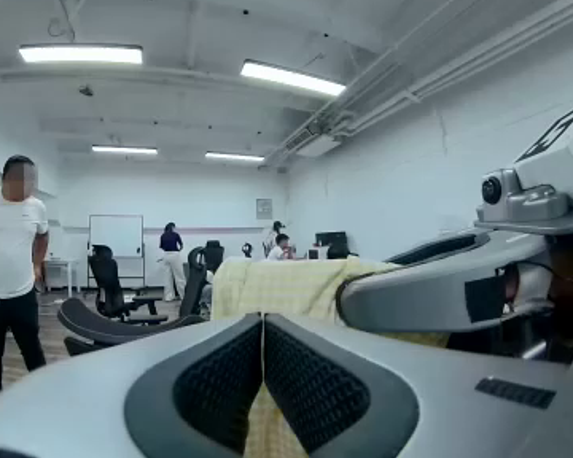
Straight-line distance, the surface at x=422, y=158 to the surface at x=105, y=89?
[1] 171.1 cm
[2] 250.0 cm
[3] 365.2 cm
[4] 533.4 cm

[4] 533.4 cm

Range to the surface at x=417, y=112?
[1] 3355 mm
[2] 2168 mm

[1] 3355 mm

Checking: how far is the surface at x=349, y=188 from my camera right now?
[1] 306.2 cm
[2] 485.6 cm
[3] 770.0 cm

[2] 485.6 cm

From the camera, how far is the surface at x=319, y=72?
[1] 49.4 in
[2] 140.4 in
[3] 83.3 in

[2] 140.4 in

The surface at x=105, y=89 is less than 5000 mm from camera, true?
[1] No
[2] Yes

[2] Yes

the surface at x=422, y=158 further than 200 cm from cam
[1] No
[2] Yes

[2] Yes

